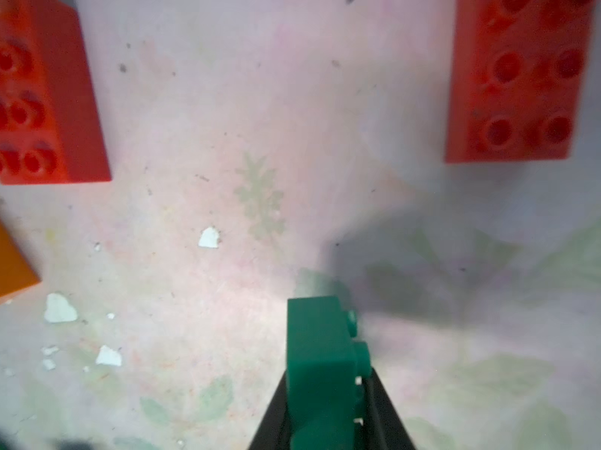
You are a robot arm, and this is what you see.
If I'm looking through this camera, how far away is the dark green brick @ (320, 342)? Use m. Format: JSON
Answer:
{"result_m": 0.074}
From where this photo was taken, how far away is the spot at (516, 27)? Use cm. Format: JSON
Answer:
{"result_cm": 6.8}
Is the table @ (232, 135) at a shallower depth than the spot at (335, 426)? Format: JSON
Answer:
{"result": false}
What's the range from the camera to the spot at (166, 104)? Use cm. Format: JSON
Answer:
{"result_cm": 11.5}
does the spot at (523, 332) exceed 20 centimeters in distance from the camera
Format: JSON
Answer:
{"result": false}
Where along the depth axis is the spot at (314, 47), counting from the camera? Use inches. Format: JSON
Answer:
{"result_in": 3.9}
